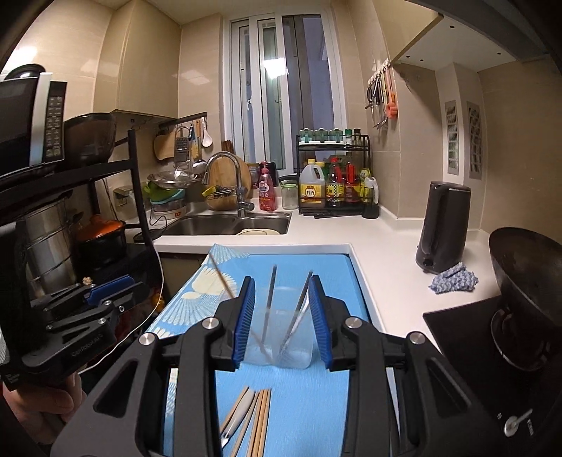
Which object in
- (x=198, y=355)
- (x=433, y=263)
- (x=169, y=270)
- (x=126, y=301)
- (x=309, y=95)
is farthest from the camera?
(x=309, y=95)

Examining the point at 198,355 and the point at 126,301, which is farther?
the point at 126,301

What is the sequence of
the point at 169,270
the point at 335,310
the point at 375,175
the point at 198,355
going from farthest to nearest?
the point at 375,175 > the point at 169,270 > the point at 335,310 > the point at 198,355

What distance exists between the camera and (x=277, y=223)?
1.143 meters

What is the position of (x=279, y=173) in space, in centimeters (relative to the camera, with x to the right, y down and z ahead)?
(-0.7, -36.9, 135.2)

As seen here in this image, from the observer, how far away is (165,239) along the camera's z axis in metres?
0.883

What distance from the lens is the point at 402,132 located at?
26.37 inches

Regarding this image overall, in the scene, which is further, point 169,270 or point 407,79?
point 169,270

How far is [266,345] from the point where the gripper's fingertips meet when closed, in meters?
0.270

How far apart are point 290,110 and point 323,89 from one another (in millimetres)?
259

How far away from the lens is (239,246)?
0.774m

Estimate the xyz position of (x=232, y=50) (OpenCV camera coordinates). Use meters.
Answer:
(-0.345, -1.275, 1.095)

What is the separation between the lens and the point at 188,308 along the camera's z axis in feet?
1.646

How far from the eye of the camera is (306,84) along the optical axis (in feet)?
3.714

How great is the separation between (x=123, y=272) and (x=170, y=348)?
31.71 inches

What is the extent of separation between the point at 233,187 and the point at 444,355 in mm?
1196

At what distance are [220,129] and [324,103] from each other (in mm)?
670

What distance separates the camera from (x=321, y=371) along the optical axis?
32.6 centimetres

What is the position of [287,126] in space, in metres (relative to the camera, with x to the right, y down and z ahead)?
(0.042, -0.653, 1.237)

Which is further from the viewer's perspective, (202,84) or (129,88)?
(202,84)

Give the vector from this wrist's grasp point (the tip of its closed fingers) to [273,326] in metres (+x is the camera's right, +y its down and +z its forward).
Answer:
(-0.013, 0.116, 0.191)

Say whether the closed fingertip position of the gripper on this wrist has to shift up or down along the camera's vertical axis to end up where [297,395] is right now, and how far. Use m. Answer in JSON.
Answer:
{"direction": "down", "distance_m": 0.238}

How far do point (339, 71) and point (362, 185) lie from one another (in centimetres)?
74.6

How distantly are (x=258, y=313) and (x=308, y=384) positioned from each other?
16.2 centimetres

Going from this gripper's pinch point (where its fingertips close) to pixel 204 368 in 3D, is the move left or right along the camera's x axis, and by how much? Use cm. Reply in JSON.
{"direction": "left", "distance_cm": 2.6}

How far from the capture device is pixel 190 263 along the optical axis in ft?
2.756

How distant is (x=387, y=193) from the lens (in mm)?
884
